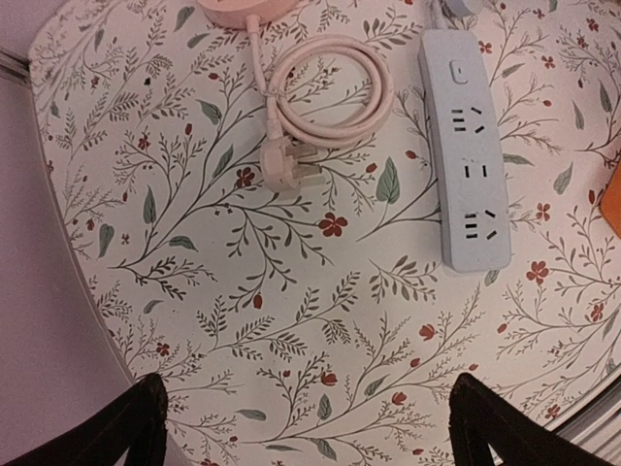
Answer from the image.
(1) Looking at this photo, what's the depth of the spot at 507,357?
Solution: I'd estimate 21.0 cm.
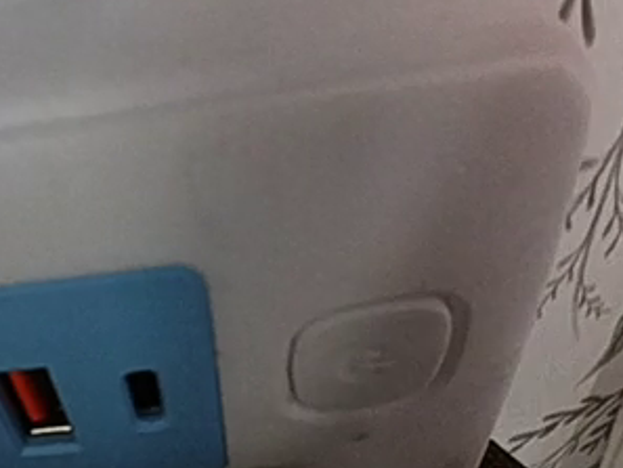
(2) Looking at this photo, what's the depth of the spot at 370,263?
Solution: I'd estimate 5.7 cm.
